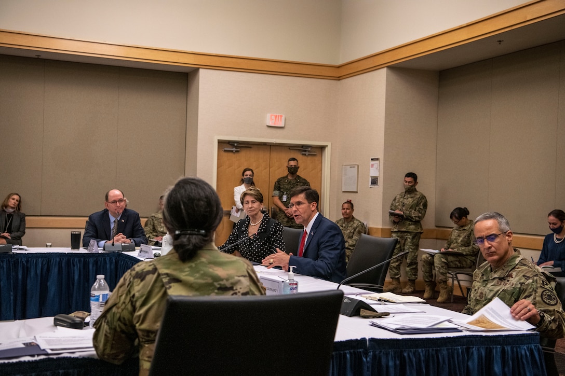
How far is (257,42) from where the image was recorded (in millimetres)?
8359

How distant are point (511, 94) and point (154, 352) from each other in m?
6.56

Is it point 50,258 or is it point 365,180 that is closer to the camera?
point 50,258

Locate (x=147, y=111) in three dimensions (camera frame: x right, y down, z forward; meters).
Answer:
(-1.96, -1.11, 8.39)

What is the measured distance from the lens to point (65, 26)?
754 cm

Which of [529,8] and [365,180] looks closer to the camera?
[529,8]

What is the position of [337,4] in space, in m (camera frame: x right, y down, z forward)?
(0.84, -2.80, 8.84)

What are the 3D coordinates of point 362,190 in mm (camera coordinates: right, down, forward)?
(1126, 29, 8141)

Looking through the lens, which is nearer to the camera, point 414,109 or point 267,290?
point 267,290

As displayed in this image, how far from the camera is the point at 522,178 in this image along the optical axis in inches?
269

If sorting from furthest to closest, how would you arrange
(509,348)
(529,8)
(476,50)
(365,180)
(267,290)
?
(365,180), (476,50), (529,8), (267,290), (509,348)

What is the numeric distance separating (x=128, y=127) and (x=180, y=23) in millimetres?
1641

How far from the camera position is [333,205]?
8719mm

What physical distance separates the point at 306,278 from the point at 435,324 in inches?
58.6

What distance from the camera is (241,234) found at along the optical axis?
4.75 metres

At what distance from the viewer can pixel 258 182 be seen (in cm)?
845

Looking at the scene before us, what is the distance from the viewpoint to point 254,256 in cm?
464

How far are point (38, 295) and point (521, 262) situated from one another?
3.83m

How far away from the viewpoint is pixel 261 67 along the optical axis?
8305 millimetres

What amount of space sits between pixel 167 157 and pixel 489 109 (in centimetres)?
449

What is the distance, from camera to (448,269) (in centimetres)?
693

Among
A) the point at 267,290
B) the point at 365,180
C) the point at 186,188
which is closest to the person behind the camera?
the point at 186,188

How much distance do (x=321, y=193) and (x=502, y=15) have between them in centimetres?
376
